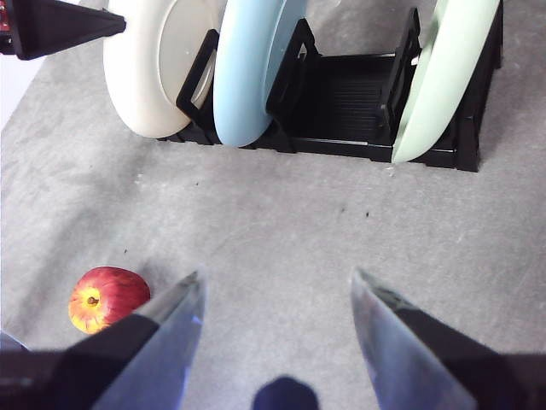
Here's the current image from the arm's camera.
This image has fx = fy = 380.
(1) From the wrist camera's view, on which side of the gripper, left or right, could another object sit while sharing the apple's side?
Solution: Left
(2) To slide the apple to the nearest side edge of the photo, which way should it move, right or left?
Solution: Left
